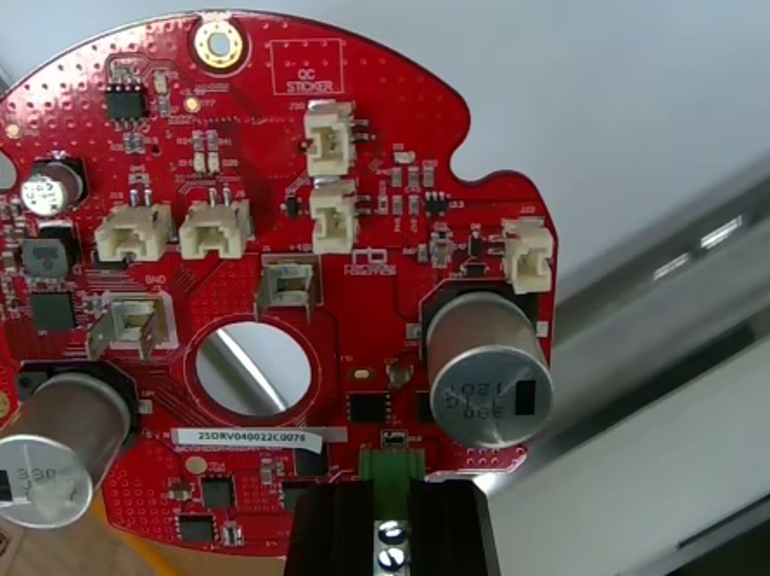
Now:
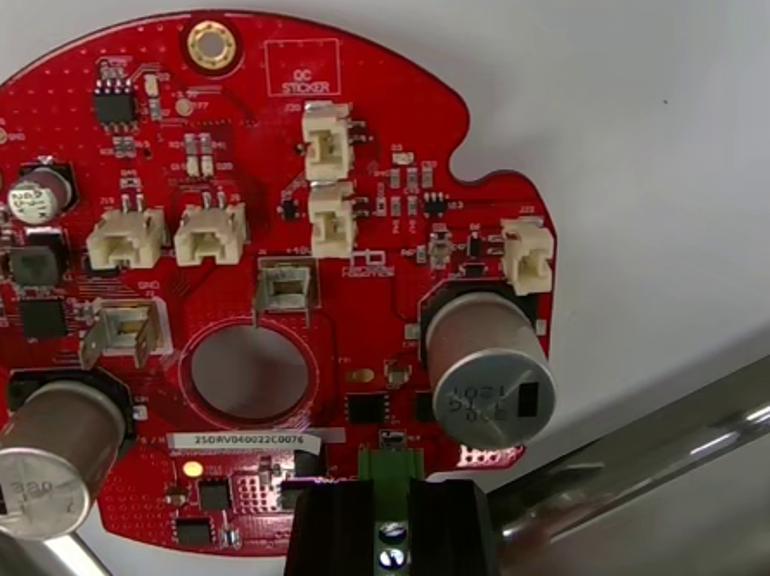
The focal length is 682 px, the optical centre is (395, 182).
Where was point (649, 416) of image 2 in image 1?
[617, 272]
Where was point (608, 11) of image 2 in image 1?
[556, 13]
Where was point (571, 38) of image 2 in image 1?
[536, 32]
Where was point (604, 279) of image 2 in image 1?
[575, 180]
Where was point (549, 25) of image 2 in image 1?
[521, 25]
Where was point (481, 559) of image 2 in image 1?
on the gripper
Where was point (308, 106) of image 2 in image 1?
moved
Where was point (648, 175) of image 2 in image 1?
[594, 111]
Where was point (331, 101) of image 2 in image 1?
moved
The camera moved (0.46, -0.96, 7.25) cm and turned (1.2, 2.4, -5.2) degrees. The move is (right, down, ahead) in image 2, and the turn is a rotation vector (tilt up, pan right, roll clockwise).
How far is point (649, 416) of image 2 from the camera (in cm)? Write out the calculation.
In image 1: (617, 272)
Lens distortion: small
Without the rotation = (617, 272) rotated by (-1.2, -2.4, 5.2) degrees = (577, 304)
Disparity in y = 304 − 416 = -112 px
Pixels from centre = 304 − 182 = 122 px
Depth = (focal length × move down − pixels from centre × move ahead) ÷ disparity = (682 × (-0.96) − 122 × 7.25) ÷ (-112) = (-654.72 − 884.5) ÷ (-112) = -1539.22 ÷ (-112) = 13.7 cm
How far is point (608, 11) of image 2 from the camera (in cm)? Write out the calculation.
In image 1: (556, 13)
Lens distortion: small
Without the rotation = (556, 13) rotated by (-1.2, -2.4, 5.2) degrees = (539, 43)
Disparity in x = 539 − 608 = -69 px
Pixels from centre = 539 − 395 = 144 px
Depth = (focal length × move right − pixels from centre × move ahead) ÷ disparity = (682 × 0.46 − 144 × 7.25) ÷ (-69) = (313.72 − 1044) ÷ (-69) = -730.28 ÷ (-69) = 10.6 cm
